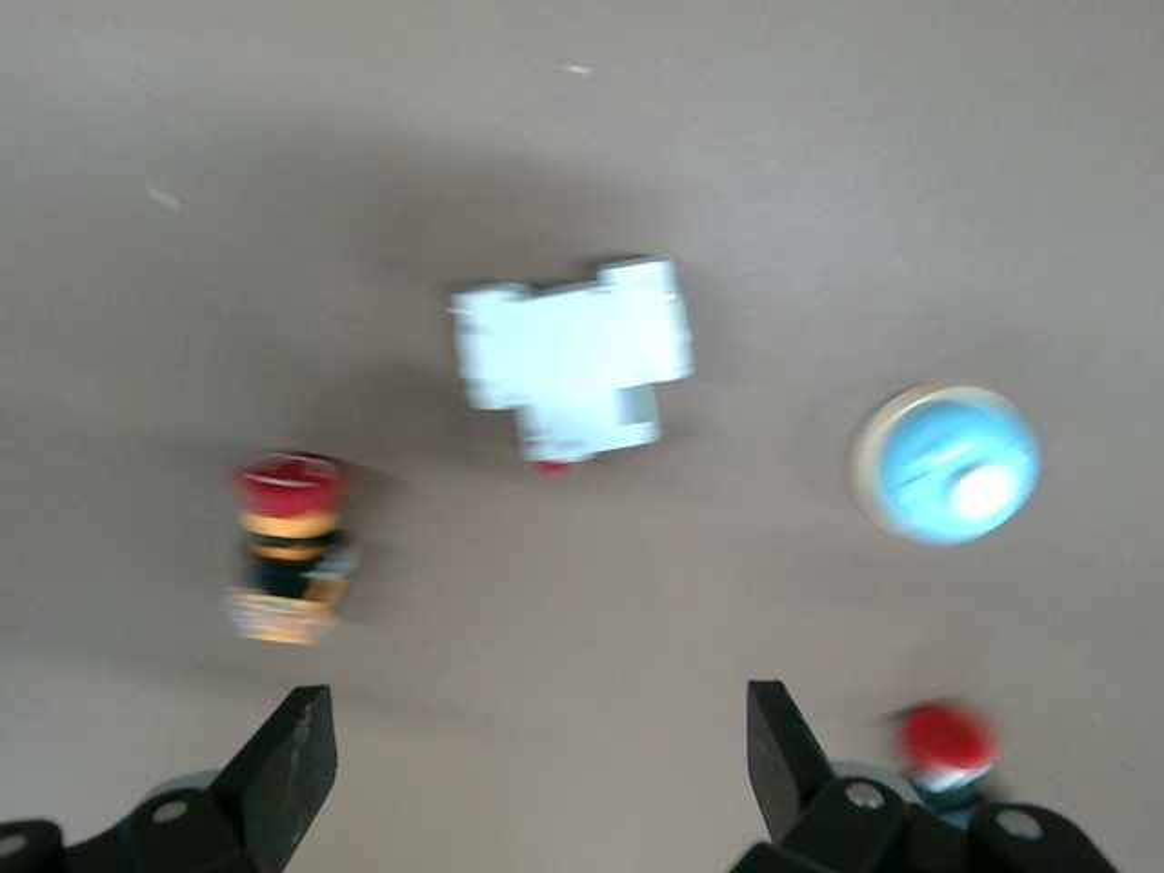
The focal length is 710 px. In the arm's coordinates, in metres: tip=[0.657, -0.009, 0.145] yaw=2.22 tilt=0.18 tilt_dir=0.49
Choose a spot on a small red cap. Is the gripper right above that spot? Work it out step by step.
Small red cap: at (280, 482)
Going straight down, the gripper lands at: (567, 476)
Gap right in the picture ≈ -0.114 m
Gap up in the picture ≈ 0.007 m
Picture right, in the arm's axes = (cos(yaw), sin(yaw)) = (cos(2.22), sin(2.22)) = (-0.605, 0.797)
Picture up, in the arm's axes = (-sin(yaw), cos(yaw)) = (-0.797, -0.605)
Move = gap right · picture right + gap up · picture up = -0.114 · (-0.605, 0.797) + 0.007 · (-0.797, -0.605) = (0.063, -0.095) m
Goal = tip + move = (0.657, -0.009) + (0.063, -0.095) = (0.720, -0.104) m
Length of the move = √(0.063² + (-0.095)²) = 0.114 m
Lined up (within 0.02 m)? 0.114 ≥ 0.02, so no
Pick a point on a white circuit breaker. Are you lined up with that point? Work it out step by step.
White circuit breaker: at (575, 355)
Going straight down, the gripper lands at: (567, 476)
Gap right in the picture ≈ 0.006 m
Gap up in the picture ≈ 0.059 m
Picture right, in the arm's axes = (cos(yaw), sin(yaw)) = (cos(2.22), sin(2.22)) = (-0.605, 0.797)
Picture up, in the arm's axes = (-sin(yaw), cos(yaw)) = (-0.797, -0.605)
Move = gap right · picture right + gap up · picture up = 0.006 · (-0.605, 0.797) + 0.059 · (-0.797, -0.605) = (-0.051, -0.031) m
Goal = tip + move = (0.657, -0.009) + (-0.051, -0.031) = (0.606, -0.040) m
Length of the move = √((-0.051)² + (-0.031)²) = 0.060 m
Lined up (within 0.02 m)? 0.060 ≥ 0.02, so no
